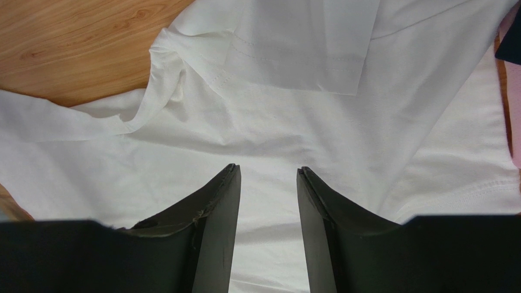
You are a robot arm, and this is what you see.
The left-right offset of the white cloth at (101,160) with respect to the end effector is 19.6 centimetres to the left.
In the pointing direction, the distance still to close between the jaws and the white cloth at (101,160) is 10.4 centimetres.
